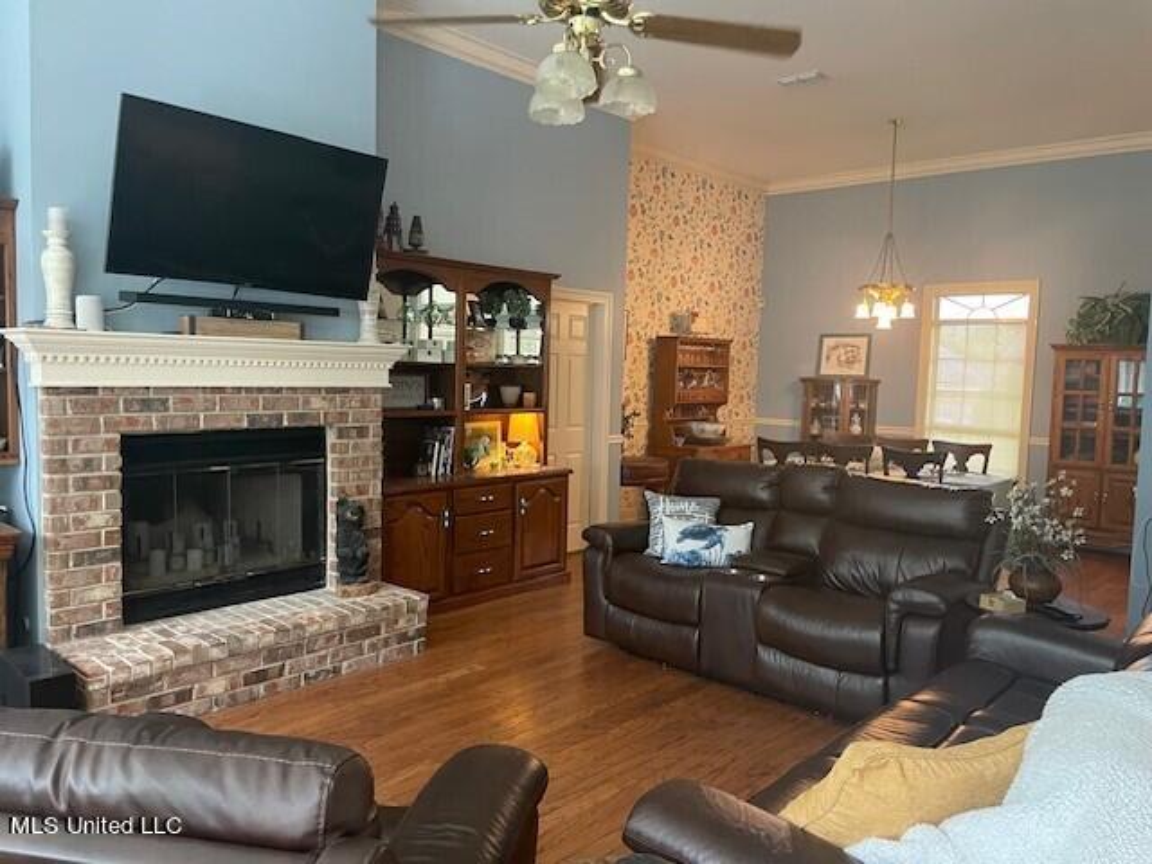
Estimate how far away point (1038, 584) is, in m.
3.754
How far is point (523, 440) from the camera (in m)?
6.086
